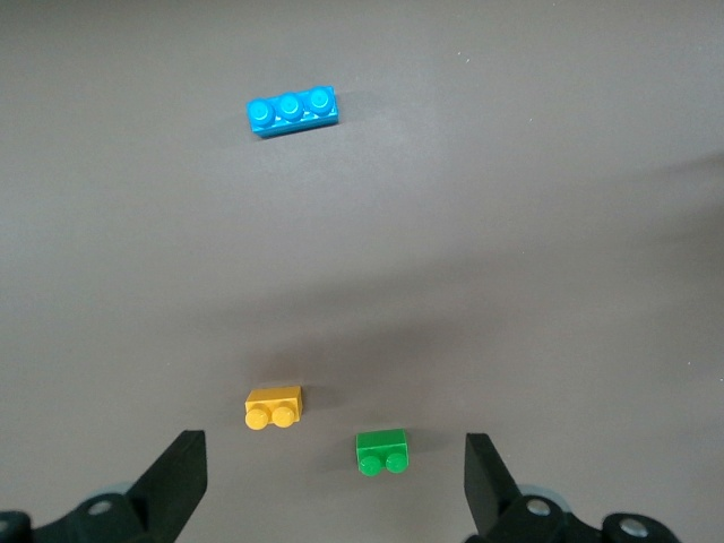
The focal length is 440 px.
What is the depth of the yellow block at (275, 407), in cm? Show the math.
Physical span ≈ 6.5 cm
Edge pixels: (246, 410), (301, 405)
Apparent span = √((301 − 246)² + (410 − 405)²) = 55 px
Distance from the camera = focal length × physical span / apparent span = 440 × 6.5 / 55 = 52.0 cm
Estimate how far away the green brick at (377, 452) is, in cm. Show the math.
Physical span ≈ 6.3 cm
Edge pixels: (356, 455), (407, 449)
Apparent span = √((407 − 356)² + (455 − 449)²) = 51 px
Distance from the camera = focal length × physical span / apparent span = 440 × 6.3 / 51 = 54.4 cm
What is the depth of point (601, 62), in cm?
50.8
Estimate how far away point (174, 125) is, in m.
0.502
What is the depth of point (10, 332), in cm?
53.7
